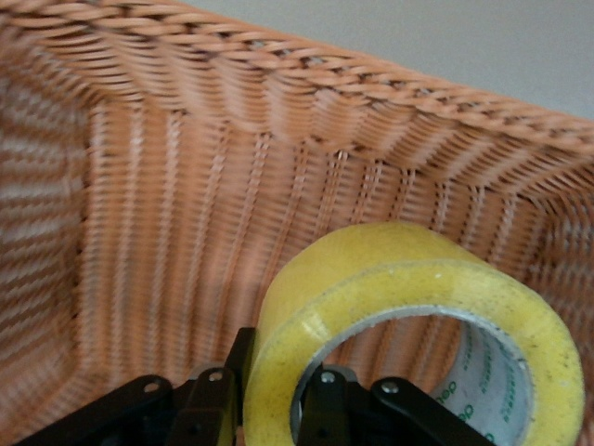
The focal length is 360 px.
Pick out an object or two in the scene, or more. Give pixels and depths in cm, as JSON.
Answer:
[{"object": "basket", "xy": [185, 233], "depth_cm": 21.4}, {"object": "tape", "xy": [391, 280], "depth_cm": 10.3}]

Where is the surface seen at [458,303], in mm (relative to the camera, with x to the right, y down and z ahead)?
(46, 22, 105)

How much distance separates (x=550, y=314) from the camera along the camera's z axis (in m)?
0.106

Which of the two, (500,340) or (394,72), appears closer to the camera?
(500,340)

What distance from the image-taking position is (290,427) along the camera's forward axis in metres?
0.114

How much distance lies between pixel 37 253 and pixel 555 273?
0.296 m

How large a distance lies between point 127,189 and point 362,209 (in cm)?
13.7

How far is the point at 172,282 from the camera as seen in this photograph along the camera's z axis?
0.221 m

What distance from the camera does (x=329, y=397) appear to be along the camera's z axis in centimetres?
10.7

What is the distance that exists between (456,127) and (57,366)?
26.3 centimetres

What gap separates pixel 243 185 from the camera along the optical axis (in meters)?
0.209

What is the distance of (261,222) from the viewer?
21.5cm

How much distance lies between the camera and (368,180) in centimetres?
21.2

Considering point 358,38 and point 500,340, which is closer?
point 500,340

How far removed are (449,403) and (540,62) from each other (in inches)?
7.68

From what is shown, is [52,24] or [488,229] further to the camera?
[488,229]

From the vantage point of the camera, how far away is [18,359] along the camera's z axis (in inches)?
7.66

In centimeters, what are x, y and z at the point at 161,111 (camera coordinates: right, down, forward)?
(-7.7, -6.4, 19.9)
